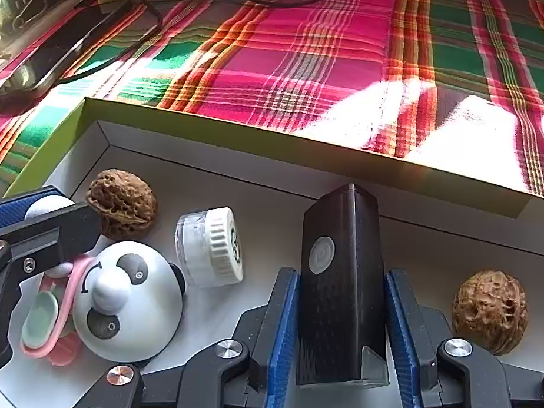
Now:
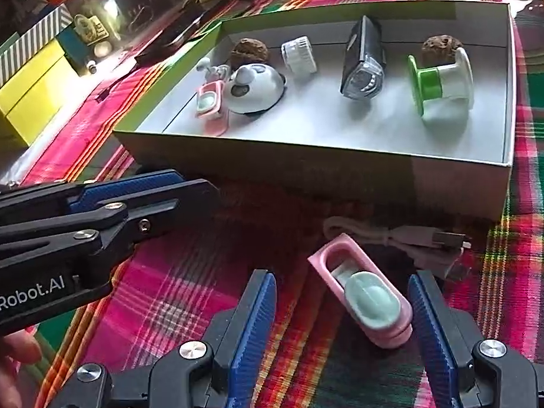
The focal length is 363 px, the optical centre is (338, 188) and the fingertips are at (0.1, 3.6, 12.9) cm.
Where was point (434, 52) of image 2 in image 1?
[488, 333]
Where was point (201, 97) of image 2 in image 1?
[34, 304]
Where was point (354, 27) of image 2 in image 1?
[327, 203]
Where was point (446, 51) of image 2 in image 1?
[511, 336]
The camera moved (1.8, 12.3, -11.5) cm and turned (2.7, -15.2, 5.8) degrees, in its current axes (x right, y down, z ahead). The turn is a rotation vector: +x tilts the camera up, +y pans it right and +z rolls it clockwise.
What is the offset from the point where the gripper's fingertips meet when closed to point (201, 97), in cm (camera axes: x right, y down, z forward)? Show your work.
Same point in image 1: (34, 304)
Lens distortion: too large to triangulate
Estimated depth ≈ 22.7 cm
Right of the camera ≈ -9.3 cm
Down from the camera ≈ -6.2 cm
Offset = (right, down, depth) - fingertips = (-9.3, -6.2, 22.7) - (0.1, 3.6, 12.9) = (-9.4, -9.8, 9.8) cm
Between the fingers? no
